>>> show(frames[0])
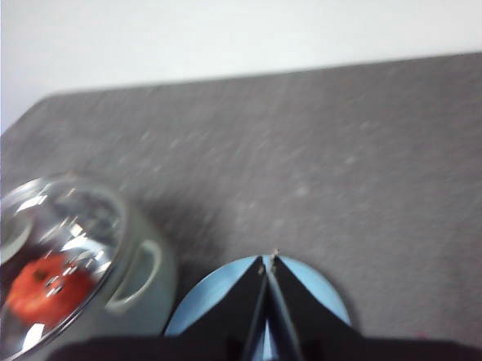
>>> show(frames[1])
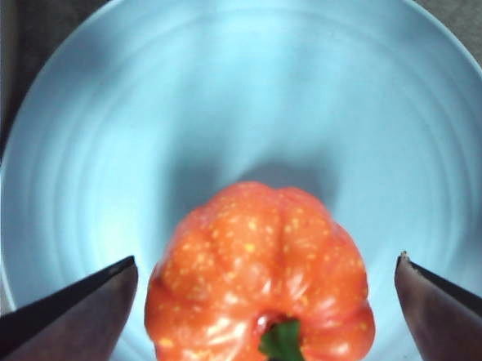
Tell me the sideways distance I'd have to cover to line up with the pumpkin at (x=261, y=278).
left by 0.2 cm
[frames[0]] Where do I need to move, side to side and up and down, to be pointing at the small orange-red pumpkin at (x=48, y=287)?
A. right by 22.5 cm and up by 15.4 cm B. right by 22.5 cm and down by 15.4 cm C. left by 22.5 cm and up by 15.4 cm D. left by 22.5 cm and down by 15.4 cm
D
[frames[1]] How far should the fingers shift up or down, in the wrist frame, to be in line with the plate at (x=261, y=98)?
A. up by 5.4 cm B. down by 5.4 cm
A
